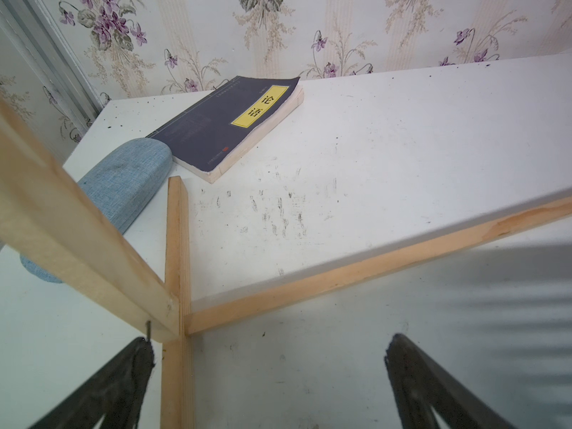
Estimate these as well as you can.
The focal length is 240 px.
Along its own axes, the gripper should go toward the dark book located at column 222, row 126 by 2.4 inches to the left and 1.6 inches up.
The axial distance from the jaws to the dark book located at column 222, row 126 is 10.1 inches.
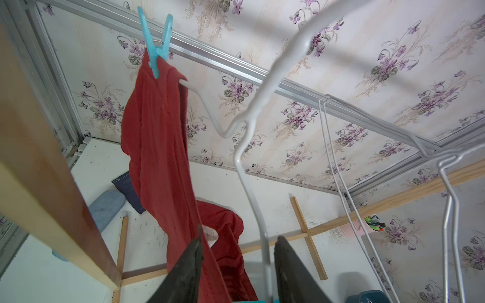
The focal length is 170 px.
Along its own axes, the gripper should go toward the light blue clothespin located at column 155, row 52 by 3.3 inches to the left and 3.6 inches up.
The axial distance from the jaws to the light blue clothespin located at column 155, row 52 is 5.1 inches.
